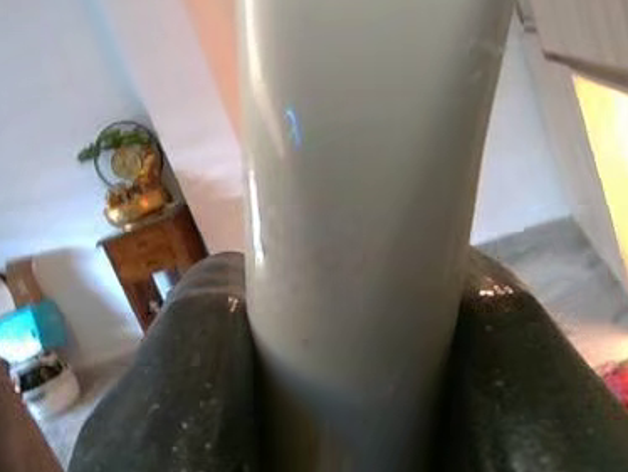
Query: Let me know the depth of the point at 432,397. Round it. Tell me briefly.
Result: Maybe 7 cm.
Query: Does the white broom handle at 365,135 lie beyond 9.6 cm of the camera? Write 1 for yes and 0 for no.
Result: 0
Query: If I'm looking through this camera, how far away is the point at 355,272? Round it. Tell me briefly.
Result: It's 6 cm away.
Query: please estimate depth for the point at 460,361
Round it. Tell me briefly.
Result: About 7 cm from the camera.
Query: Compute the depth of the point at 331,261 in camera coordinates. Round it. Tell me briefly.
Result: Looks like 6 cm.
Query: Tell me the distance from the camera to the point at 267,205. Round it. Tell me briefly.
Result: The camera is 6 cm from the point at 267,205.
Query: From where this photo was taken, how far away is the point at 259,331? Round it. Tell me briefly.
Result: Approximately 7 cm.
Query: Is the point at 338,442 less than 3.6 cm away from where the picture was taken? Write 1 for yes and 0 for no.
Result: 0
